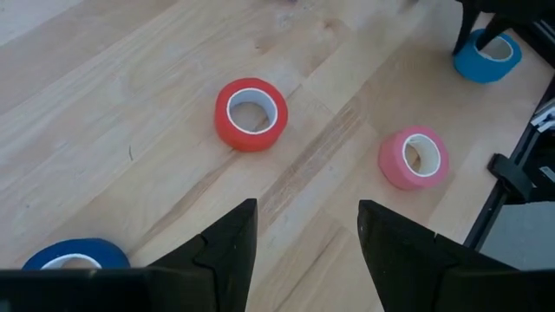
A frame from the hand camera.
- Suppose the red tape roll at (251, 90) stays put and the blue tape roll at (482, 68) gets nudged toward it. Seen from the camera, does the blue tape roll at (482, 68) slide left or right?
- Left
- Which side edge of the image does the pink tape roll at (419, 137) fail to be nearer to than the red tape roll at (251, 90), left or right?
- Left
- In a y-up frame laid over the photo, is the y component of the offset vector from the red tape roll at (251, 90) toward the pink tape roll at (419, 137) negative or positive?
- Negative
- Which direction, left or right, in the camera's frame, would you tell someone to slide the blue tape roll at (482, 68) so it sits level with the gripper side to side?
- Left
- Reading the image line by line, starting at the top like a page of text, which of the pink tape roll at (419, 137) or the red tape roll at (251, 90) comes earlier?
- The red tape roll
